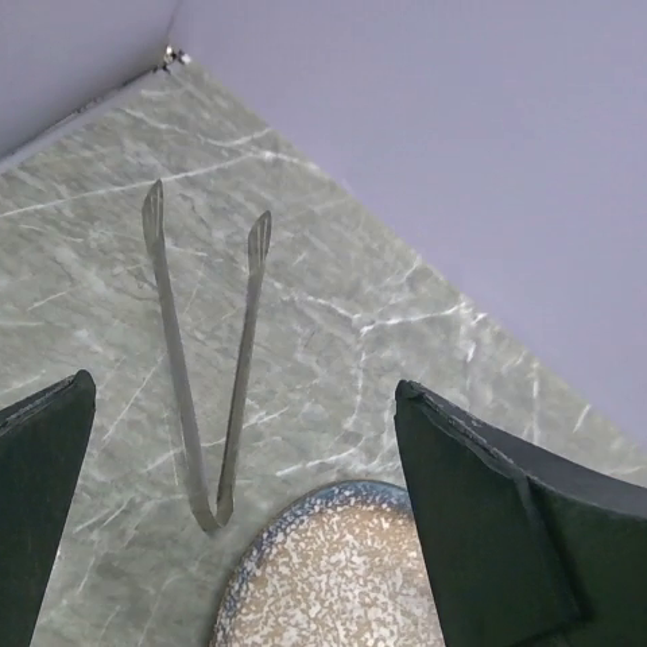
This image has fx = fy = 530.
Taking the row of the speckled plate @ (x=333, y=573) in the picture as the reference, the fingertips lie above it.
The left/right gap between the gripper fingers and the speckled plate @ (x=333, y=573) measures 56 mm right.
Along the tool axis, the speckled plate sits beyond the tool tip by 23 mm.
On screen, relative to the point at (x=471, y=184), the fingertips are lower.
